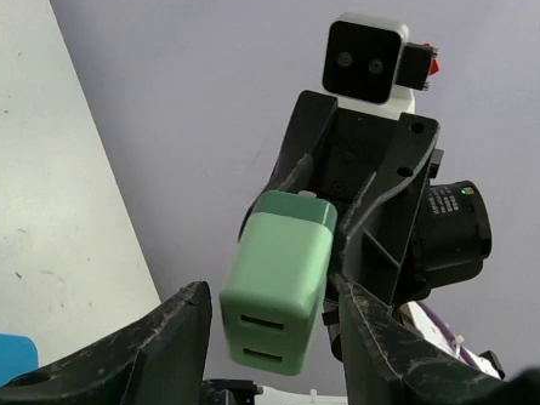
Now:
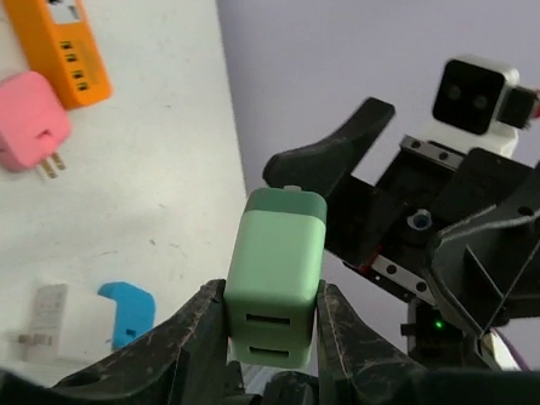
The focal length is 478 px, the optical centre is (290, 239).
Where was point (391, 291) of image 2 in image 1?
moved
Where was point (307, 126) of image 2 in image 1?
[175, 113]
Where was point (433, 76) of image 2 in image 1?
[297, 45]
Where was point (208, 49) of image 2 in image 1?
[43, 38]
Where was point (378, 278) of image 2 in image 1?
moved
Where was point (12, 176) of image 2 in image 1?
out of view
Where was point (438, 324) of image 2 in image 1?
hidden
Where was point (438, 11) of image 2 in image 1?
out of view
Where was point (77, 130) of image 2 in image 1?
out of view
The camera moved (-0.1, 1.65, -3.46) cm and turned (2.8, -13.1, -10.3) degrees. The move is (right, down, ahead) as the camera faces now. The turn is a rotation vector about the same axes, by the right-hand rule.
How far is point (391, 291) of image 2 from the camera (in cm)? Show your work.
Same point in image 1: it moved, so can't triangulate
Estimated depth ≈ 28.0 cm
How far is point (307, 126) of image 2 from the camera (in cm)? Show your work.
Same point in image 1: (175, 113)
Lens distortion: small
Corrected for the turn = (175, 113) rotated by (-2.8, 13.1, 10.3) degrees = (308, 132)
Shift in y = 132 − 126 = 6 px, too small to triangulate
Estimated depth ≈ 75.7 cm
